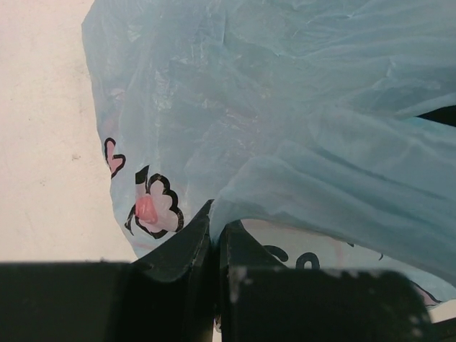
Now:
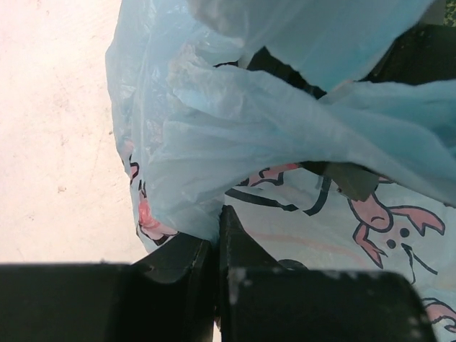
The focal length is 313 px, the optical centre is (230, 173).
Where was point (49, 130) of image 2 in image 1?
[68, 96]
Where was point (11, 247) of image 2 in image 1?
[20, 210]
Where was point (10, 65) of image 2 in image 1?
[33, 25]
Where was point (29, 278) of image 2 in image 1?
on the gripper
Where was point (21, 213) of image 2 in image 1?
[33, 177]
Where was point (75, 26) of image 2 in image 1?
out of view
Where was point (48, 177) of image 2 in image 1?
[63, 144]
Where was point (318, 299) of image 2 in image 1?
on the gripper
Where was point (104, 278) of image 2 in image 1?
on the gripper
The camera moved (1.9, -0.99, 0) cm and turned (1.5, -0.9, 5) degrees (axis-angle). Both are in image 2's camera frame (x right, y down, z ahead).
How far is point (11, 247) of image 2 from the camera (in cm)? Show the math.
Same point in image 1: (20, 210)
Lens distortion: small
Without the rotation = (20, 210) rotated by (-1.5, 0.9, -5) degrees = (31, 236)
Shift in x = 31 - 11 = 20 px
Pixels from centre = 31 - 230 = -199 px
Depth = (focal length * move right - pixels from centre * move ahead) / shift = (313 * 1.9 - (-199) * 0) / 20 = (594.7 - 0) / 20 = 594.7 / 20 = 29.7 cm
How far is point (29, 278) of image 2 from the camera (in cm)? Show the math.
Same point in image 1: it moves with the camera, so can't triangulate
Depth: about 3.2 cm
